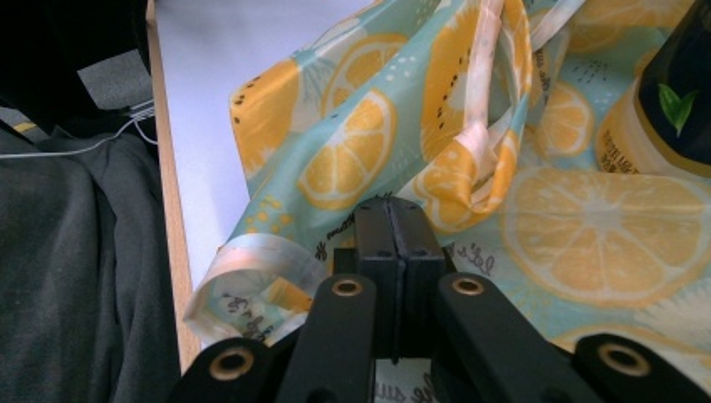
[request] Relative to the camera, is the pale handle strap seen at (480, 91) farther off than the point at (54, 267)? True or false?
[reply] false
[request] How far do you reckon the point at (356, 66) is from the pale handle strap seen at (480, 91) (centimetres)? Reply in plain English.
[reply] Measured in 3D, the distance from the point at (356, 66) to the pale handle strap seen at (480, 91) is 4.4 centimetres.
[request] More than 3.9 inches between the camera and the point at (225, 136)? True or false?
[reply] true
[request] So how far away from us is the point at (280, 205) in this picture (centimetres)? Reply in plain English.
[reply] The camera is separated from the point at (280, 205) by 10.3 centimetres.
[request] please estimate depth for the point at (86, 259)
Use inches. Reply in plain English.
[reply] From the viewpoint of this photo, the point at (86, 259) is 8.4 inches away.
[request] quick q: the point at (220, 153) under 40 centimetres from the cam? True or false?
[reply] true
